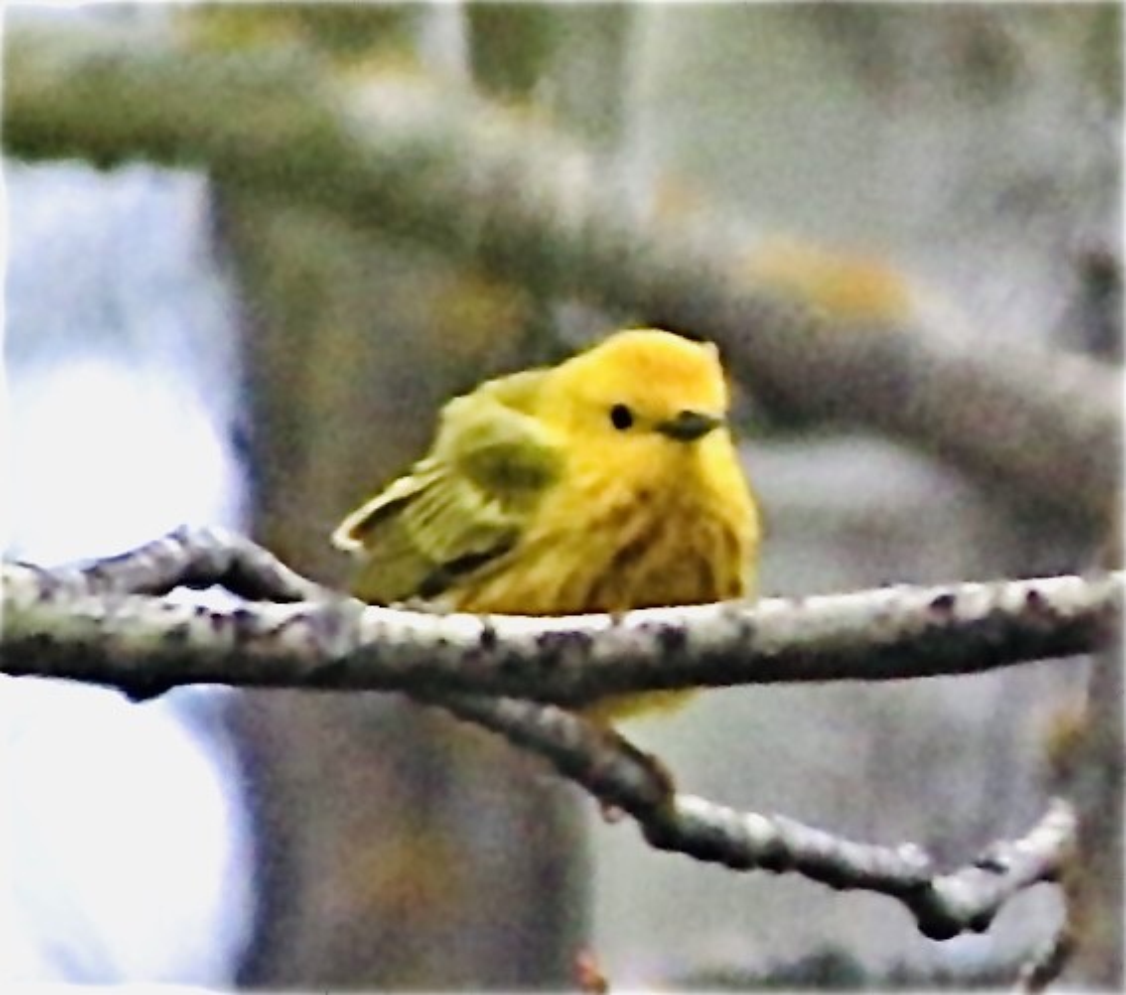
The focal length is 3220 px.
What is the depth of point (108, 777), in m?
0.546
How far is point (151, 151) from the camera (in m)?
0.565
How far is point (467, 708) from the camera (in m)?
0.537
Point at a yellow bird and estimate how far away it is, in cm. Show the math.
Position in the image: (570, 497)
Endpoints: (336, 545), (733, 453)
Apparent size = √((733 - 336)² + (545 - 453)²) = 408 px
Physical size ≈ 6.9 cm
Depth = focal length · physical size / apparent size = 3220 · 6.9 / 408 = 54.5 cm
